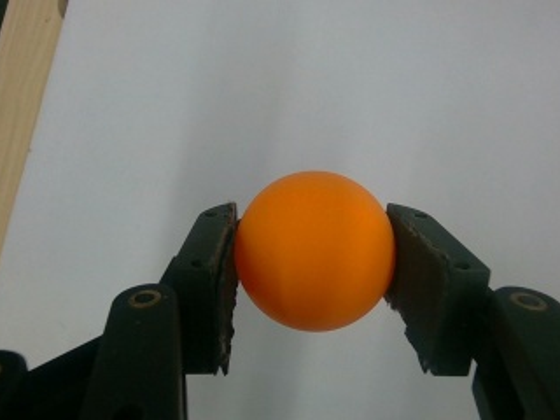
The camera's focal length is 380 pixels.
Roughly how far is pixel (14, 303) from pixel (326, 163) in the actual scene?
26.4 centimetres
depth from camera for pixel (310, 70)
25.7 centimetres
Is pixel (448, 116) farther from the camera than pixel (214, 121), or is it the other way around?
Pixel (214, 121)
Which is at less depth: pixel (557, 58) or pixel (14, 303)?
Pixel (557, 58)
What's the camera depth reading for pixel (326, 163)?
24.5 centimetres
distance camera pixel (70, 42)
31.6 centimetres
